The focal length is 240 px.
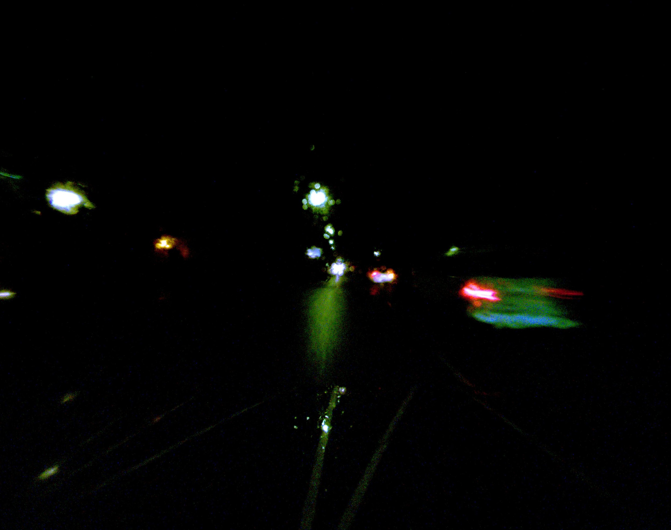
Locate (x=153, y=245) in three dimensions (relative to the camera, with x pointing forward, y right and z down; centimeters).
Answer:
(3033, -2362, -280)

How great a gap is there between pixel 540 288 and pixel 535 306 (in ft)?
1.07

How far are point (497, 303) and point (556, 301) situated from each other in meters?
0.91

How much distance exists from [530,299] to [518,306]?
245 millimetres

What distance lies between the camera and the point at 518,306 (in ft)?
13.4

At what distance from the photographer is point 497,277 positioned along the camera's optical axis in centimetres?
434

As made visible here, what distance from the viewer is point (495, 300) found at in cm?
431

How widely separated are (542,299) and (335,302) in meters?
7.59

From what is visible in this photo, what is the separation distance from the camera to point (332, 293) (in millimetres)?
13460

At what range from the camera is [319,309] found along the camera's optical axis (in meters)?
9.01

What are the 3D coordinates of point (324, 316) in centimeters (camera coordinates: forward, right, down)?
(781, -41, 162)

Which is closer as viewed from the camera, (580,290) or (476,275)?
(580,290)

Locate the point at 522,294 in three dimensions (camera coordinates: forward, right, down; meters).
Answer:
(4.08, 3.21, 0.46)

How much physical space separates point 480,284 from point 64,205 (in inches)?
296

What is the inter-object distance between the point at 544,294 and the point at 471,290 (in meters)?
1.23

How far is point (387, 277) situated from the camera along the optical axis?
63.0 feet

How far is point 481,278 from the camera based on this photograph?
5395 millimetres

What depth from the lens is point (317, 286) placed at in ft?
58.7

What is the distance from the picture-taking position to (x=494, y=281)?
4.39m
